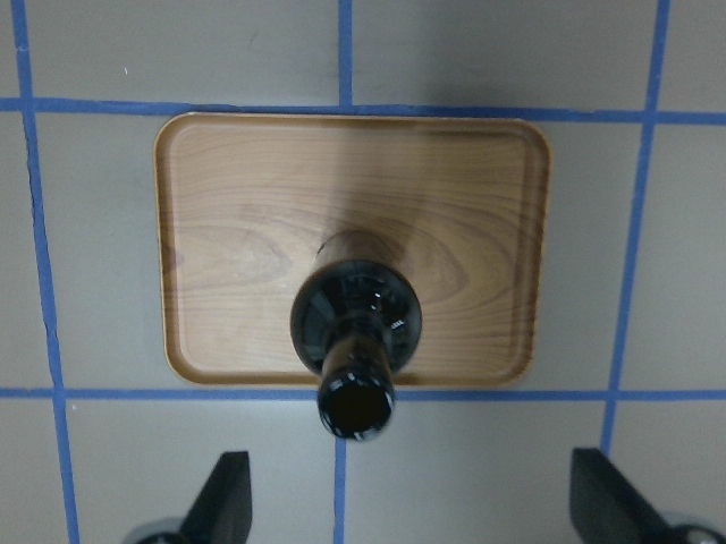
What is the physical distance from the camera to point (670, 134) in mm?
421

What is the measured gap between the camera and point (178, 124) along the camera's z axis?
1.322 feet

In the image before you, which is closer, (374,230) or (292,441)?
(374,230)

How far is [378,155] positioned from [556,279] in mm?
182

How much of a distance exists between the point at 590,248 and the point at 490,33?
0.191 metres

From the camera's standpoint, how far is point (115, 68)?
0.394 m

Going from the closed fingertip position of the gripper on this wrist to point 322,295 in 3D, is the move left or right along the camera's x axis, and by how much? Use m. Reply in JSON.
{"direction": "left", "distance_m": 0.036}

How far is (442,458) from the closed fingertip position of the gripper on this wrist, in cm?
33.6

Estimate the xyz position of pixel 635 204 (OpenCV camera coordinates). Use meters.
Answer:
(0.221, -0.055, 0.432)

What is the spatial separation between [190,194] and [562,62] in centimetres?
30.8

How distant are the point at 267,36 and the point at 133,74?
10.5cm

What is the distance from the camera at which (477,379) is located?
1.499 ft

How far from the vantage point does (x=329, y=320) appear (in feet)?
0.872

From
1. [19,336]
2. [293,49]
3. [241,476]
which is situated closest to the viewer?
[241,476]

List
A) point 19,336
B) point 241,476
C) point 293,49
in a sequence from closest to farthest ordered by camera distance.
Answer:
point 241,476
point 293,49
point 19,336

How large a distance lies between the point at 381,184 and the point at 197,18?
18.4 centimetres

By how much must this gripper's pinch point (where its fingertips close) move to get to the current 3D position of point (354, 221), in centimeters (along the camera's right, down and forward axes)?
(-2.3, -9.9, 26.4)

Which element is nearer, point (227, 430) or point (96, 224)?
point (96, 224)

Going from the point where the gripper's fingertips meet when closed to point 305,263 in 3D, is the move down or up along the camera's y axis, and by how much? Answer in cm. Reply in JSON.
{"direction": "up", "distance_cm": 6.5}

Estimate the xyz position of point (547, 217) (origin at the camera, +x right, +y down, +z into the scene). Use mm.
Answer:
(147, -44, 430)

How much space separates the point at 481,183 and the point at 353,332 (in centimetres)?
22.7

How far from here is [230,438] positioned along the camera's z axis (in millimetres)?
460

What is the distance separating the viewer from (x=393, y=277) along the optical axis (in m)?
0.283

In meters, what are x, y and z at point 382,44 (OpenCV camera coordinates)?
(0.011, -0.172, 0.398)

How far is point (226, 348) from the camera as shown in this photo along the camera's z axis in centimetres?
44.2

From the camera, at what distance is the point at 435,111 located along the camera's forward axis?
1.344 feet

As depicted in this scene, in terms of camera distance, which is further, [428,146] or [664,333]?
[664,333]
